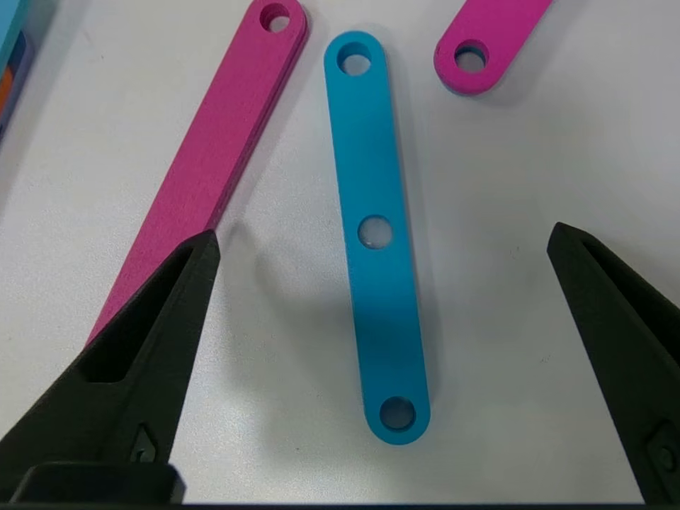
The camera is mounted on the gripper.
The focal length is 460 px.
* **the slanted light-blue bar at [377, 240] depth from viewpoint:** 13.4 centimeters
* **pixel [478, 211] depth from viewpoint:** 13.4 centimeters
* **pixel [28, 328] depth from viewpoint:** 14.2 centimeters
